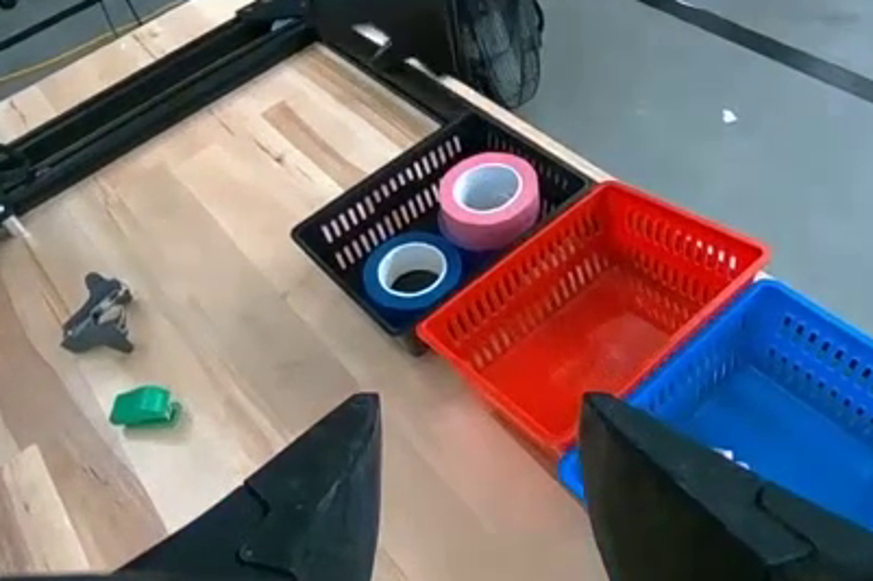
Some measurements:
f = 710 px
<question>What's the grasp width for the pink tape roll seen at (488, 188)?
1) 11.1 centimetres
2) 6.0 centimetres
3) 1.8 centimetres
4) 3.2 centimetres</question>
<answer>2</answer>
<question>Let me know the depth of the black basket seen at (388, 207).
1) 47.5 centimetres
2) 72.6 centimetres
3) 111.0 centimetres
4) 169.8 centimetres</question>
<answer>1</answer>
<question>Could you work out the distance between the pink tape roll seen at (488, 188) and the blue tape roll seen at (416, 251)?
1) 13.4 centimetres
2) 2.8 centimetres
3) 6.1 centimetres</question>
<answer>3</answer>
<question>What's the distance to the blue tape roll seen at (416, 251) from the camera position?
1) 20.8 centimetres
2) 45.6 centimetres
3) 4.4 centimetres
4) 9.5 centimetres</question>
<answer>2</answer>
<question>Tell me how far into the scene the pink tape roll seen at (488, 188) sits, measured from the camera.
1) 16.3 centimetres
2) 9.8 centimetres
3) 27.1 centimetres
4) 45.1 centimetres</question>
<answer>4</answer>
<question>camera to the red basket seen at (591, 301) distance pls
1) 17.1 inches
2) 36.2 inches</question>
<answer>1</answer>
